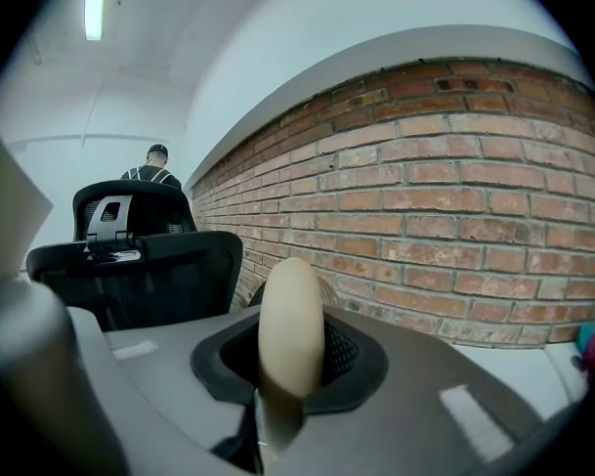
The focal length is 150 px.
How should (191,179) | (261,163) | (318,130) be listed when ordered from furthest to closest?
1. (191,179)
2. (261,163)
3. (318,130)

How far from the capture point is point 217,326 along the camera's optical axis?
0.219ft

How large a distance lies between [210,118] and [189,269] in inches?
40.74

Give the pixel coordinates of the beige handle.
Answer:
(291, 328)

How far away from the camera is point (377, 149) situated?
31.5cm

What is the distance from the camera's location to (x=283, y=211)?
0.556 meters

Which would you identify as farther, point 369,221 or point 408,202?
point 369,221

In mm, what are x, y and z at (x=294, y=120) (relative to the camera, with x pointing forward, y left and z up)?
(474, 10, 446)

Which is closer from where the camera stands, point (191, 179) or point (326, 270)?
point (326, 270)

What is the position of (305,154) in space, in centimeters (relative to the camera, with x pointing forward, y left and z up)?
(46.3, -2.7, 28.2)

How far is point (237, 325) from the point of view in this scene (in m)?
0.072

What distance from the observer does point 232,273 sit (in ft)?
1.178

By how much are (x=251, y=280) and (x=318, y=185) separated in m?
0.599

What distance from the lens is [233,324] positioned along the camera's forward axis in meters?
0.073

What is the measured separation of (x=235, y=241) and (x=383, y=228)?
0.361 meters

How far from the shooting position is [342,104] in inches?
13.68

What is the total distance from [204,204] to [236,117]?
3.434 ft

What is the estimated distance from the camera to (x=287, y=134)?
504 mm
